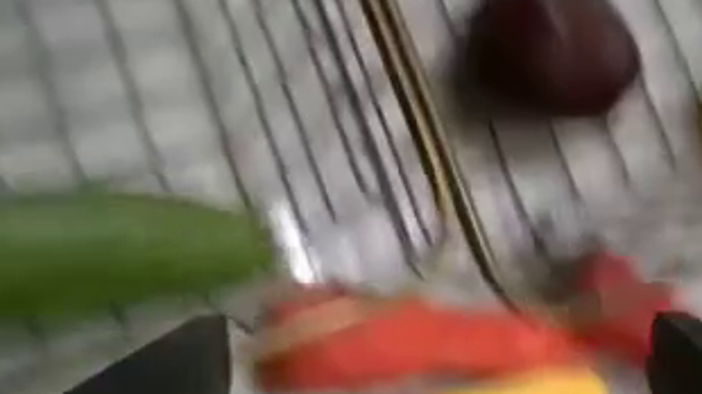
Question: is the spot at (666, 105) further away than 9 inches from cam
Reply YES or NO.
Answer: YES.

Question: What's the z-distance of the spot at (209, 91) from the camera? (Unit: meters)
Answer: 0.310 meters.

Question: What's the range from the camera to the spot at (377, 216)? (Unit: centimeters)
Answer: 31.3 centimeters.

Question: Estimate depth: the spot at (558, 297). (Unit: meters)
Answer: 0.307 meters.

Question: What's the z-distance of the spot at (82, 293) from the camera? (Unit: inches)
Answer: 9.9 inches.

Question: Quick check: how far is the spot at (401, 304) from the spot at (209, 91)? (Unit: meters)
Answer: 0.120 meters.

